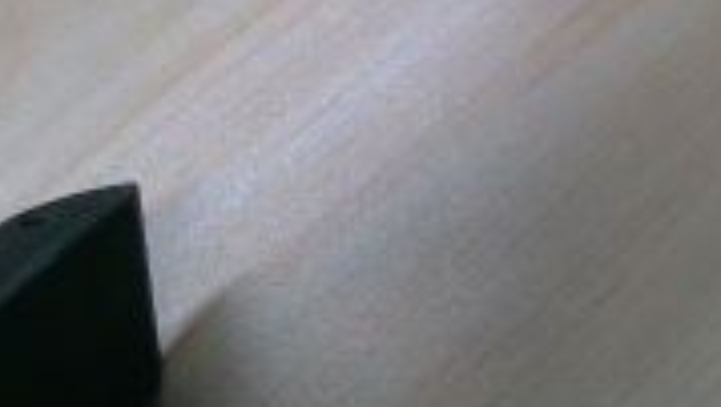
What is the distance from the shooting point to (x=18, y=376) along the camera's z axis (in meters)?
0.069

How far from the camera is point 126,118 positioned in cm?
11.6

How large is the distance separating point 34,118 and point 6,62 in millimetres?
10

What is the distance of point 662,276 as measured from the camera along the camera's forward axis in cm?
9.8

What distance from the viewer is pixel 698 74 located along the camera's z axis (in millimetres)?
108

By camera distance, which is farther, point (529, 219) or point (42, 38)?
point (42, 38)

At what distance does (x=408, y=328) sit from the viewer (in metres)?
0.100

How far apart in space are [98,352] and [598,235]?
55 mm

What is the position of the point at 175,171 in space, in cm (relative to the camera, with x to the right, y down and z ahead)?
(-2.2, -0.4, 11.2)

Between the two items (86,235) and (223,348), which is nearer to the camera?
(86,235)

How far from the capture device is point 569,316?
0.098m

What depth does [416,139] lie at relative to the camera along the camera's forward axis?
0.359ft

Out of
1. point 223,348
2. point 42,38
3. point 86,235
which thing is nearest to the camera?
point 86,235

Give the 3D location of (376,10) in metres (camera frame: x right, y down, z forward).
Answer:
(0.002, -0.026, 0.118)

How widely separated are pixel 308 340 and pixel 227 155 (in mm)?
26

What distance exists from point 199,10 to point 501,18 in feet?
0.134

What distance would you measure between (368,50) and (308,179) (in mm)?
20

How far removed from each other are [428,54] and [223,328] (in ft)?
0.140

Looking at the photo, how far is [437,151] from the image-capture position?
108 millimetres

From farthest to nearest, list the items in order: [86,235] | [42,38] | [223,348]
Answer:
[42,38] → [223,348] → [86,235]

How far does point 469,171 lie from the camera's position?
0.107 meters

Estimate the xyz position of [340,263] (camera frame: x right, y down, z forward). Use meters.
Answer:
(-0.002, 0.007, 0.104)

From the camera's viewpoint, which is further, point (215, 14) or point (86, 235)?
point (215, 14)
